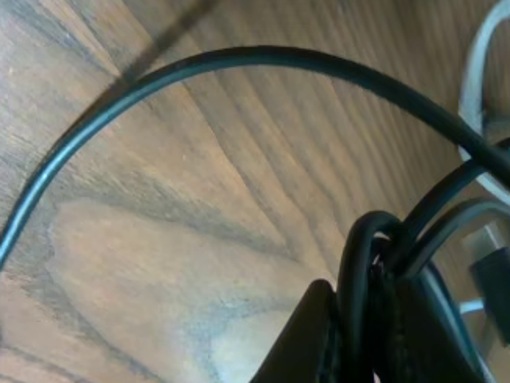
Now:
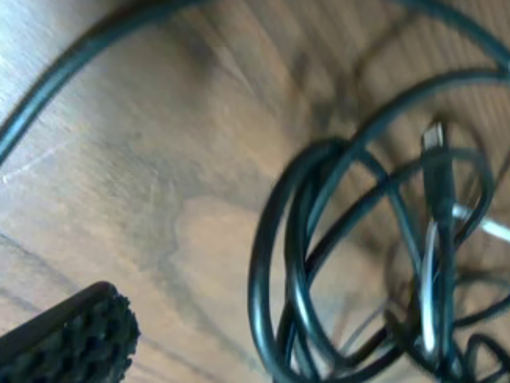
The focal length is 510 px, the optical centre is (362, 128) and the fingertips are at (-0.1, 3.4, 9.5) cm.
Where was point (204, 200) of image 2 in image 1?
[81, 203]
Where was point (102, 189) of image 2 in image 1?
out of view
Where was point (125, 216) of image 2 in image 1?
out of view
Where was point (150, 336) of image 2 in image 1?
[23, 347]
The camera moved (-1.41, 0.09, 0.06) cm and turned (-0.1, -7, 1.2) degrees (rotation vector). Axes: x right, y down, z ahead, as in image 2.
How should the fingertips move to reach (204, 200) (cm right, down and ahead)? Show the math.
In image 1: (81, 203)
Lens distortion: small
Corrected for the turn = (81, 203) rotated by (0.1, 7, -1.2) degrees = (159, 203)
Parallax in x = 159 - 204 = -45 px
Pixels from centre = 159 - 362 = -203 px
Depth = (focal length * move right - pixels from centre * move ahead) / parallax = (510 * (-1.41) - (-203) * 0.06) / (-45) = (-719.1 - (-12.18)) / (-45) = -706.92 / (-45) = 15.7 cm
Right of the camera = (x - centre x) * depth / focal length = (204 - 362) * 15.7 / 510 = -4.9 cm
Down from the camera = (y - centre y) * depth / focal length = (200 - 128) * 15.7 / 510 = 2.2 cm
Offset = (right, down, depth) - fingertips = (-4.9, 2.2, 15.7) - (-0.1, 3.4, 9.5) = (-4.8, -1.2, 6.2) cm
Between the fingers? no
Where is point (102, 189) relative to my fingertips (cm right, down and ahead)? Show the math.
In image 1: out of view, so can't triangulate
Estimated depth ≈ 13.5 cm
Right of the camera = (x - centre x) * depth / focal length = (102 - 362) * 13.5 / 510 = -6.9 cm
Down from the camera = (y - centre y) * depth / focal length = (189 - 128) * 13.5 / 510 = 1.6 cm
Offset = (right, down, depth) - fingertips = (-6.9, 1.6, 13.5) - (-0.1, 3.4, 9.5) = (-6.8, -1.8, 4.0) cm
Between the fingers? no
